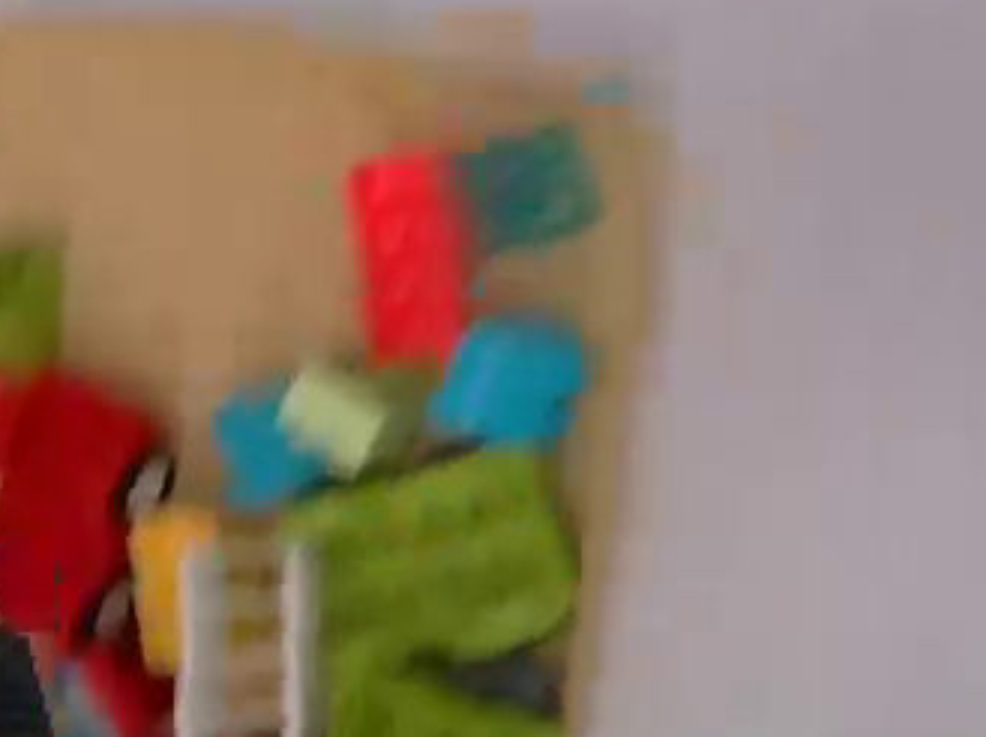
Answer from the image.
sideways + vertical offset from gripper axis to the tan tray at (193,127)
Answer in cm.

14.1 cm to the left and 6.1 cm down

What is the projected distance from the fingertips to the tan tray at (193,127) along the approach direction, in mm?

305 mm

